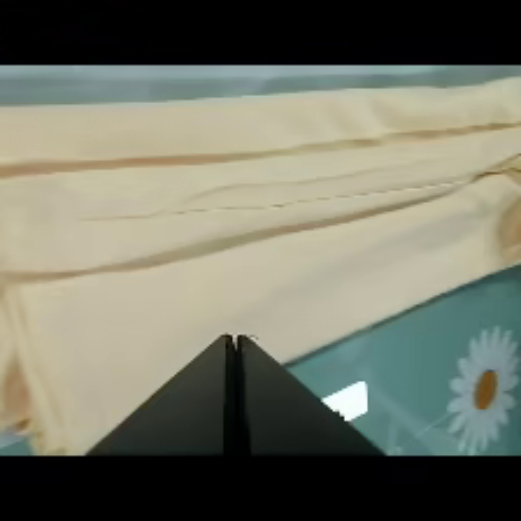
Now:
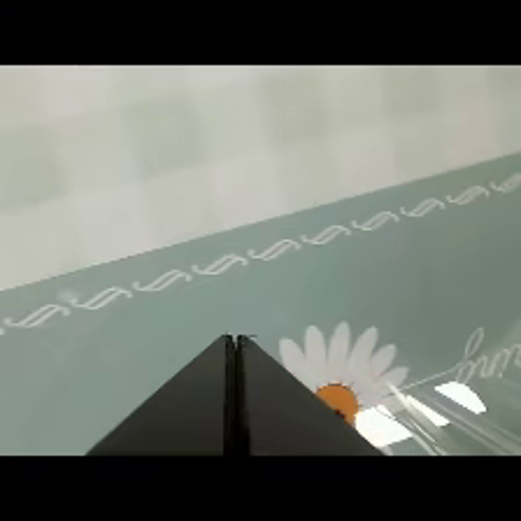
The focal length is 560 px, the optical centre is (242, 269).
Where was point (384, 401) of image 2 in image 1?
out of view
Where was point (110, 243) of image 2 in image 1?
out of view
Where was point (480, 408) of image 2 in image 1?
out of view
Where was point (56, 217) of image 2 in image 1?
out of view
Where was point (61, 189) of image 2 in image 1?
out of view
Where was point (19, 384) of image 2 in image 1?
out of view
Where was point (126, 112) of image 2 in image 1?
out of view
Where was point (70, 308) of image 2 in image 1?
out of view
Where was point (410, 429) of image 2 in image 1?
out of view
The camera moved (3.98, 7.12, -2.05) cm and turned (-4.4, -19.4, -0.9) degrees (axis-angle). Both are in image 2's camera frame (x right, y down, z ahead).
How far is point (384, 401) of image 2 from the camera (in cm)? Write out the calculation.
Same point in image 1: out of view, so can't triangulate
Depth ≈ 37.5 cm
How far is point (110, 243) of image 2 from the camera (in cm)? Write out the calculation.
Same point in image 1: out of view, so can't triangulate
Depth ≈ 30.7 cm
